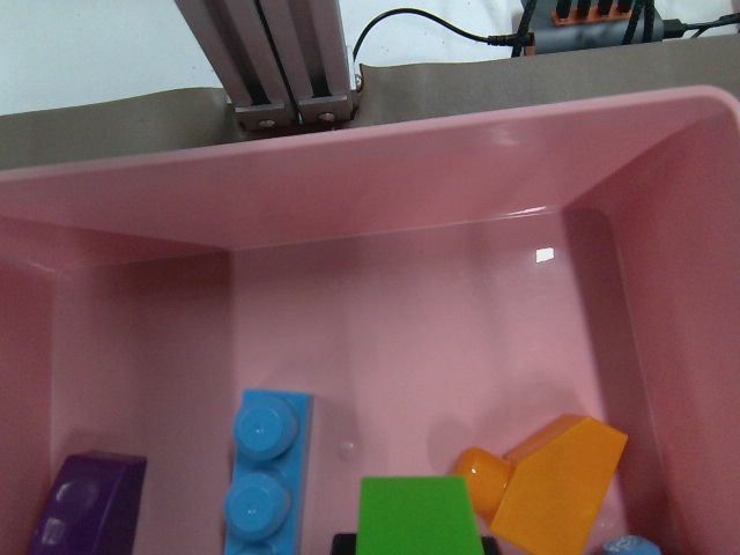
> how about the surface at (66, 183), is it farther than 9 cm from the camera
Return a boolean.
true
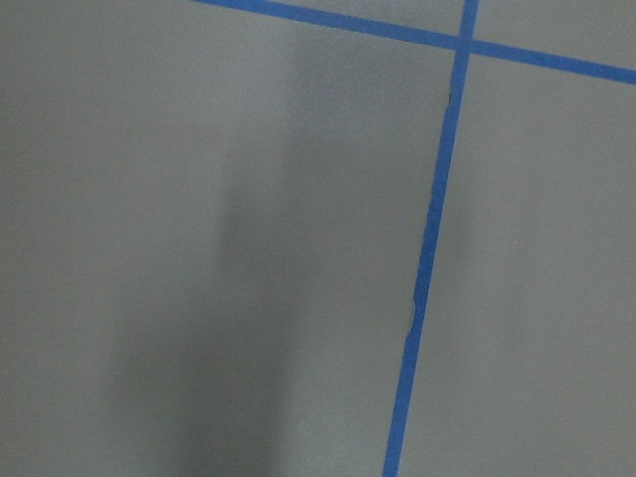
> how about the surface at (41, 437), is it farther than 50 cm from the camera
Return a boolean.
false
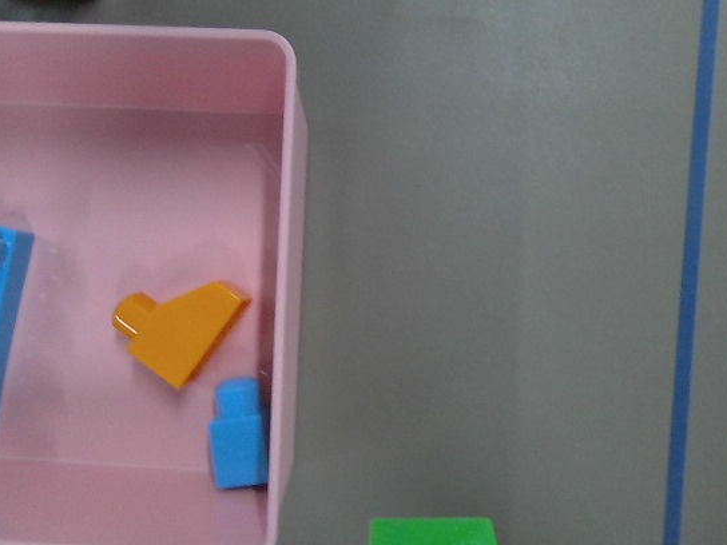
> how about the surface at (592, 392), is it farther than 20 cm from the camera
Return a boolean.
true
